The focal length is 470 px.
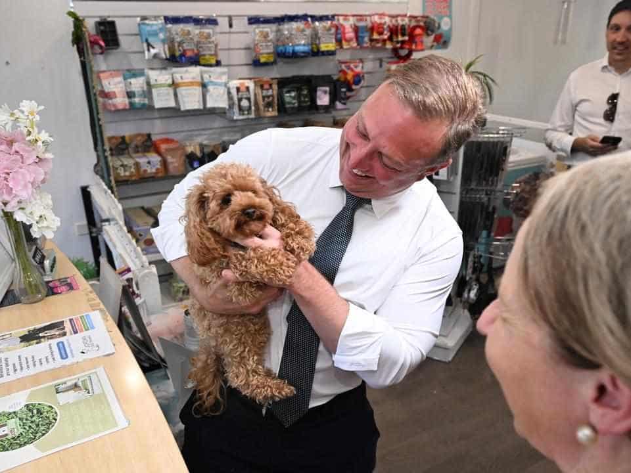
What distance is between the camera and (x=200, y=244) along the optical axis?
1.24 meters

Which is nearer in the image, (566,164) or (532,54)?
(566,164)

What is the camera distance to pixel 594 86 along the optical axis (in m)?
3.10

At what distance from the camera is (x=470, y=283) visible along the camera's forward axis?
3345 millimetres

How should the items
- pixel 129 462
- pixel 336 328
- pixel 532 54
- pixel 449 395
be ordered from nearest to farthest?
pixel 129 462
pixel 336 328
pixel 449 395
pixel 532 54

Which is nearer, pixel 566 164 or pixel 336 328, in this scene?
pixel 336 328

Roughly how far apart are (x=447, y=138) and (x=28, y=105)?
3.97 feet

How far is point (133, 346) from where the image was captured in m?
1.72

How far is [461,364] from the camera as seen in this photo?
3218 millimetres

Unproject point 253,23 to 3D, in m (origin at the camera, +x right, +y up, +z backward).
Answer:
(-0.41, 1.41, -3.15)

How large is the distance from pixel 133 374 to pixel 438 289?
0.84m

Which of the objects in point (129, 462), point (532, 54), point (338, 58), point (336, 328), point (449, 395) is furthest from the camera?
point (532, 54)

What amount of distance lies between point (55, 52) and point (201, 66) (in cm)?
88

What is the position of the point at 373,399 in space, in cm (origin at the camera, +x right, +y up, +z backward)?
(35, -98, -285)

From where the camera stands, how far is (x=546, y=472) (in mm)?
2355

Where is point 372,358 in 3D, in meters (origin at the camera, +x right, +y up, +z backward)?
(0.14, -0.30, -1.16)

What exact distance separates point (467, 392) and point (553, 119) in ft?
6.58

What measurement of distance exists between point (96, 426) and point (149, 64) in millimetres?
2522

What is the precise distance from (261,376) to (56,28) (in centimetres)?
266

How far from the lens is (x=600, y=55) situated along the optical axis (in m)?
4.42

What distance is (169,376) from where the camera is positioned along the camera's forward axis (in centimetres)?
185

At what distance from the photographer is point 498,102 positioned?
4503mm
